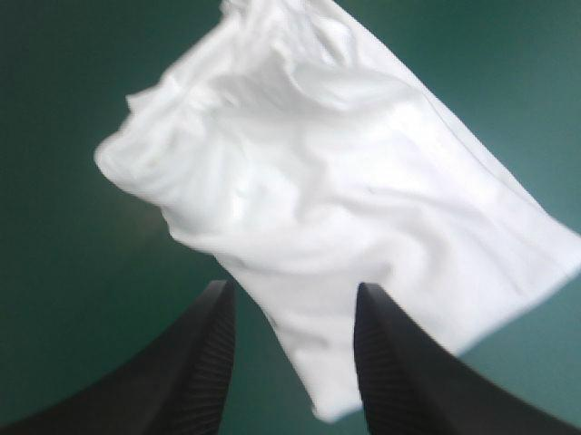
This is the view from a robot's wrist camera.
How far back from the lens is pixel (238, 92)? Roughly is fine. Write numbers in words.
thirty-two centimetres

So which is further, pixel (517, 264) or pixel (432, 84)?
pixel (432, 84)

Depth estimate for pixel (209, 111), please. Roughly is fine. Write numbers in words.
thirty-two centimetres

